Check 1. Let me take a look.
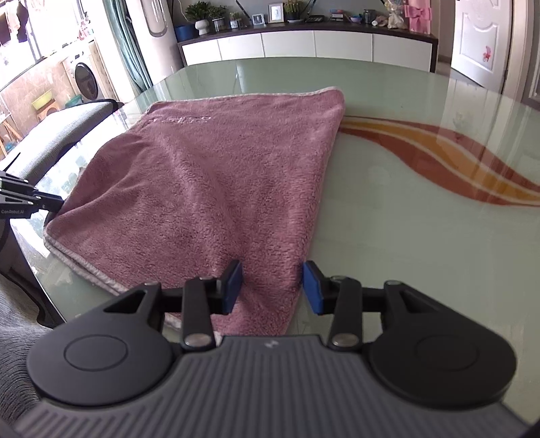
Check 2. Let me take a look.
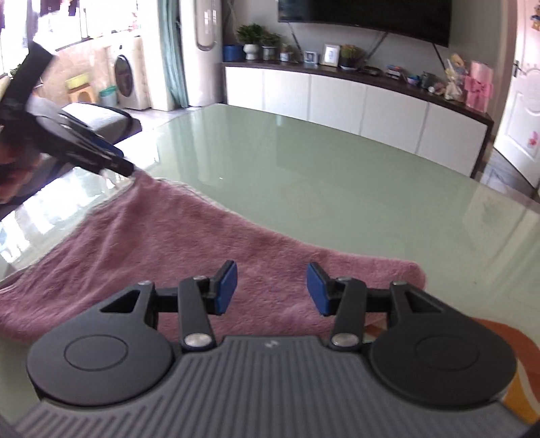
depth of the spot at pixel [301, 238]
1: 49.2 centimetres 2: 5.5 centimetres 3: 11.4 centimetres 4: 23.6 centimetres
4
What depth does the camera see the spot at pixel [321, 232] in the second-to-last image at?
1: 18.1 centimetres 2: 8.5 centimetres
1
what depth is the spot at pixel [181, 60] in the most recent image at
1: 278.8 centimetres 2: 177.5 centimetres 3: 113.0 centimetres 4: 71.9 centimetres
2
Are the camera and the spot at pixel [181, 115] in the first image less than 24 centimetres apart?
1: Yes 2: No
2
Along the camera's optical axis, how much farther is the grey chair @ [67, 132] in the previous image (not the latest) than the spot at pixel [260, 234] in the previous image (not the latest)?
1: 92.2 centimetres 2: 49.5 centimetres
2
